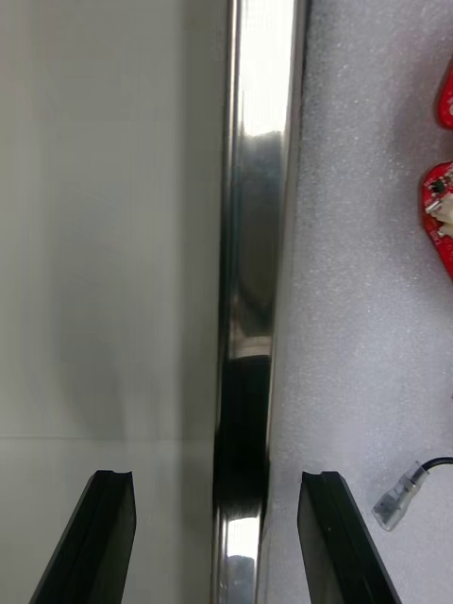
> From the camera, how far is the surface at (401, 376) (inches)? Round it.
4 inches from the camera.
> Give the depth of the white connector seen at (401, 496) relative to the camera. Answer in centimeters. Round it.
About 12 centimeters from the camera.
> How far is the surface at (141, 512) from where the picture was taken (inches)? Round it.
It's roughly 5 inches from the lens.
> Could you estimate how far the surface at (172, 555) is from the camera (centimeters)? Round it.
The surface at (172, 555) sits about 13 centimeters away.
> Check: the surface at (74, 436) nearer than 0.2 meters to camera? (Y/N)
Y
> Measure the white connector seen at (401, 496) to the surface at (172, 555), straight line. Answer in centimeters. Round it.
Around 8 centimeters, point to point.
